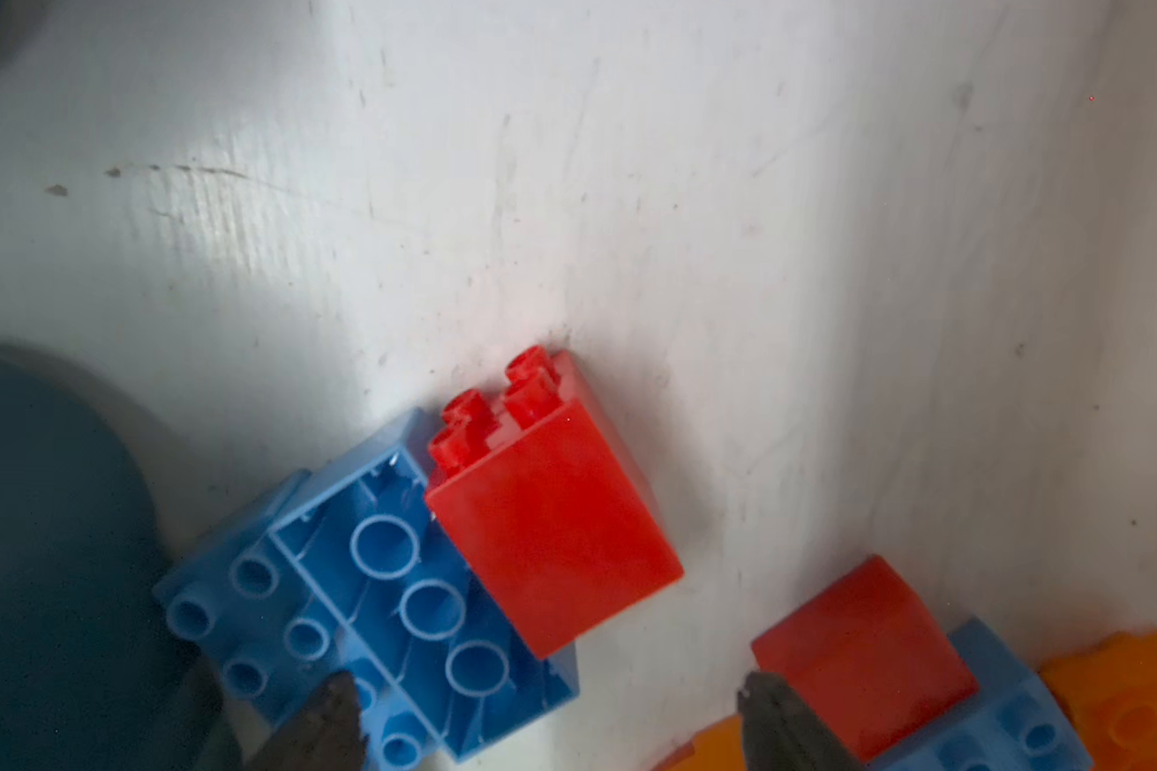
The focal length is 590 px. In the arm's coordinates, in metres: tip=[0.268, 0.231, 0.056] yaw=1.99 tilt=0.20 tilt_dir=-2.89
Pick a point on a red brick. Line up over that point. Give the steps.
Red brick: at (548, 517)
Going straight down, the gripper lands at: (533, 626)
Offset right in the image ~ 0.003 m
Offset up in the image ~ 0.021 m
Image right, in the arm's axes = (cos(yaw), sin(yaw)) = (cos(1.99), sin(1.99)) = (-0.407, 0.913)
Image up, in the arm's axes = (-sin(yaw), cos(yaw)) = (-0.913, -0.407)
Move = offset right * image right + offset up * image up = 0.003 * (-0.407, 0.913) + 0.021 * (-0.913, -0.407) = (-0.020, -0.006) m
New position = tip + move = (0.268, 0.231) + (-0.020, -0.006) = (0.248, 0.225) m
Distance to move = sqrt((-0.020)**2 + (-0.006)**2) = 0.021 m
Lined up before moving (within 0.02 m)? 0.021 >= 0.02, so no
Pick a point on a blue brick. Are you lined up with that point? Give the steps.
Blue brick: at (411, 601)
Going straight down, the gripper lands at: (533, 626)
Offset right in the image ~ -0.024 m
Offset up in the image ~ -0.002 m
Image right, in the arm's axes = (cos(yaw), sin(yaw)) = (cos(1.99), sin(1.99)) = (-0.407, 0.913)
Image up, in the arm's axes = (-sin(yaw), cos(yaw)) = (-0.913, -0.407)
Move = offset right * image right + offset up * image up = -0.024 * (-0.407, 0.913) + (-0.002) * (-0.913, -0.407) = (0.012, -0.021) m
New position = tip + move = (0.268, 0.231) + (0.012, -0.021) = (0.280, 0.210) m
Distance to move = sqrt(0.012**2 + (-0.021)**2) = 0.024 m
Lined up (within 0.02 m)? 0.024 >= 0.02, so no
